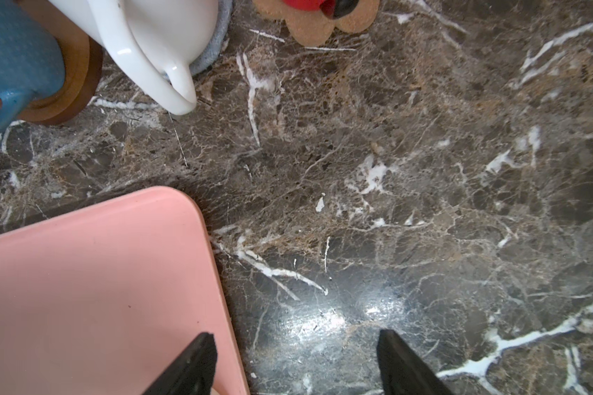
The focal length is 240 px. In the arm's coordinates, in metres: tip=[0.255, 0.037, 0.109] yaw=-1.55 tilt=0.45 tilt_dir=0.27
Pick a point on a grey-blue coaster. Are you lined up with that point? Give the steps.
Grey-blue coaster: pixel (207, 57)
Going straight down, the gripper lands at: (309, 271)
Offset right in the picture ≈ -0.081 m
Offset up in the picture ≈ 0.161 m
Picture right, in the arm's axes = (cos(yaw), sin(yaw)) = (cos(-1.55), sin(-1.55)) = (0.021, -1.000)
Picture up, in the arm's axes = (-sin(yaw), cos(yaw)) = (1.000, 0.021)
Move = offset right × picture right + offset up × picture up = -0.081 × (0.021, -1.000) + 0.161 × (1.000, 0.021) = (0.159, 0.084) m
Target = tip + move = (0.255, 0.037) + (0.159, 0.084) = (0.414, 0.121) m
Length of the move = √(0.159² + 0.084²) = 0.180 m
Lined up (within 0.02 m)? 0.180 ≥ 0.02, so no
